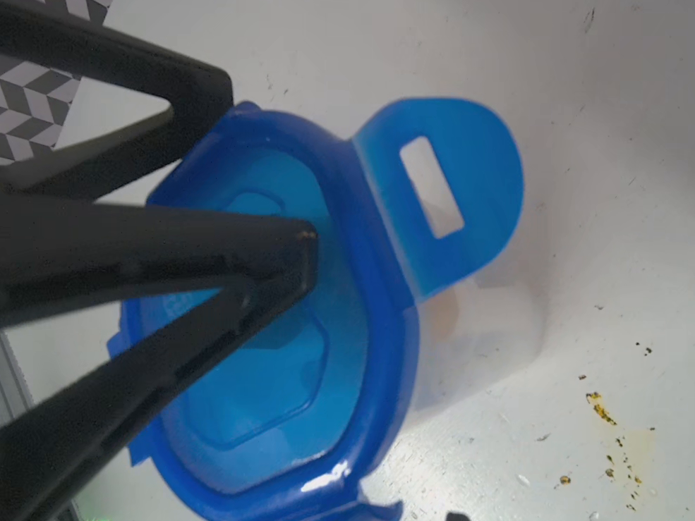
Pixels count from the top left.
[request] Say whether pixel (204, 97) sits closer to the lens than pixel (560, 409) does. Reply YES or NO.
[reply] YES
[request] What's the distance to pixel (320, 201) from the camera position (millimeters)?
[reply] Pixel (320, 201) sits about 107 millimeters away.
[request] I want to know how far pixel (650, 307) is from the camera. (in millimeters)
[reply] Pixel (650, 307) sits about 183 millimeters away.
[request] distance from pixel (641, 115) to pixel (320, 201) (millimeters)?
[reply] Just about 157 millimeters.
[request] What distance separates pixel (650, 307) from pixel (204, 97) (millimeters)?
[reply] 176 millimeters or so.
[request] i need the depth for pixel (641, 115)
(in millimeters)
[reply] About 191 millimeters from the camera.
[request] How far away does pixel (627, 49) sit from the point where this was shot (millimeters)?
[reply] 197 millimeters from the camera.
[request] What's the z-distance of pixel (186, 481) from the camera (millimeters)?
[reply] I'd estimate 118 millimeters.
